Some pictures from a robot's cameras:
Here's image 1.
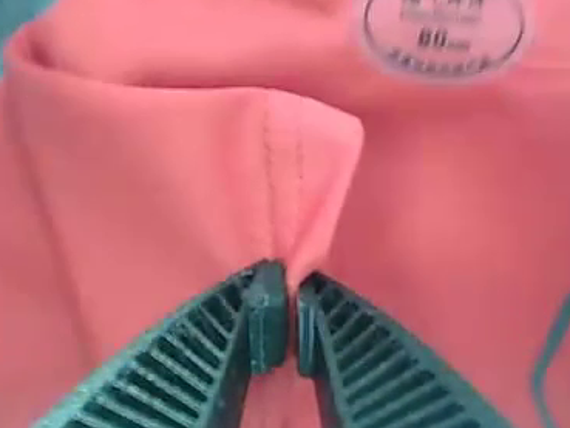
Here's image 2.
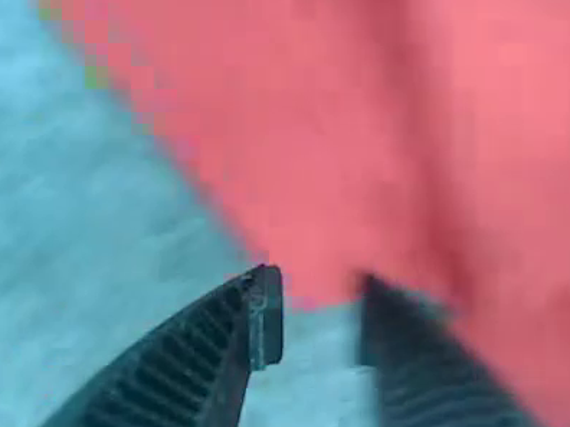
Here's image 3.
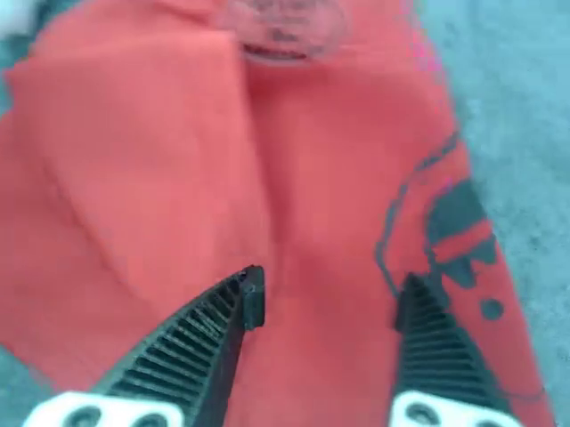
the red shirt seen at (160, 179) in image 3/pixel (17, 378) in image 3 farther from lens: pixel (17, 378) in image 3
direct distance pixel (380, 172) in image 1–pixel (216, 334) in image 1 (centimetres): 6
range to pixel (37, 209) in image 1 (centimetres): 15
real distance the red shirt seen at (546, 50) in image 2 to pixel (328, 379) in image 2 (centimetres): 12
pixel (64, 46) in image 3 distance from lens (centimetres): 13
